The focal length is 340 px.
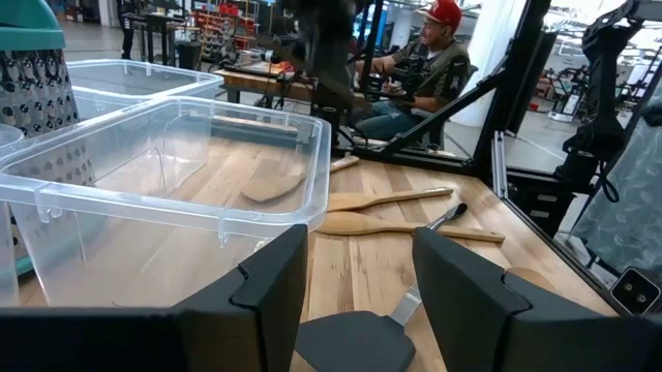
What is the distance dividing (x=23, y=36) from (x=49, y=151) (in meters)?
0.126

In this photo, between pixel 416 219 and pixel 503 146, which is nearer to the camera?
pixel 416 219

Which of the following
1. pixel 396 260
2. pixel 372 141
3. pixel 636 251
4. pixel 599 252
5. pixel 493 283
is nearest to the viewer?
pixel 493 283

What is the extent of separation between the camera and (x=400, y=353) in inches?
10.99

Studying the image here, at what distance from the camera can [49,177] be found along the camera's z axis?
0.233 m

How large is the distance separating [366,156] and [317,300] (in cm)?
55.9

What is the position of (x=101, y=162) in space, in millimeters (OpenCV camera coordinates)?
(-203, -23, 291)

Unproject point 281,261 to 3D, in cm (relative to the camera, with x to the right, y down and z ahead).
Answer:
(-1.2, 1.7, 7.8)

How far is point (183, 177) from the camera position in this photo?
517mm

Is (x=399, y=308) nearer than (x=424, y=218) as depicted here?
Yes

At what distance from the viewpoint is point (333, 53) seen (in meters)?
0.472

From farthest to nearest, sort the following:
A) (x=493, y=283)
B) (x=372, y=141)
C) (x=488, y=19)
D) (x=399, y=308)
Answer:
(x=488, y=19) → (x=372, y=141) → (x=399, y=308) → (x=493, y=283)

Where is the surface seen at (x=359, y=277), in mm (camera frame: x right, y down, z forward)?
(31, 106, 402)

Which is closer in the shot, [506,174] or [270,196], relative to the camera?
[270,196]

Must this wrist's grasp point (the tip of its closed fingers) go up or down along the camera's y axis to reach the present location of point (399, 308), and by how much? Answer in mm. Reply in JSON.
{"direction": "down", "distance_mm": 99}

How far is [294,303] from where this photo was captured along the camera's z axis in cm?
8.5

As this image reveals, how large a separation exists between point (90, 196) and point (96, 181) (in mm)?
132

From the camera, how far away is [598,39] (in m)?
0.764

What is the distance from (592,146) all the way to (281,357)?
1.039m

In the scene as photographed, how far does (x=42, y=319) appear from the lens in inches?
1.38

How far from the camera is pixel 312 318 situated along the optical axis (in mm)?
328

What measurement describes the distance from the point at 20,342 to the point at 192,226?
0.509 feet

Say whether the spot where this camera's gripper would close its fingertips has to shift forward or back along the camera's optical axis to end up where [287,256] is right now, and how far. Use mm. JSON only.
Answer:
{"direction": "back", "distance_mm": 29}

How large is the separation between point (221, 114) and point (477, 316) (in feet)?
1.416

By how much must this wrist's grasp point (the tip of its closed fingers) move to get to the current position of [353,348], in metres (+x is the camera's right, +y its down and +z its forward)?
(0.006, 0.114, 0.168)

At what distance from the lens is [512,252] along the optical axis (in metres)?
0.527

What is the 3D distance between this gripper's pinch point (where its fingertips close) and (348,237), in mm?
378
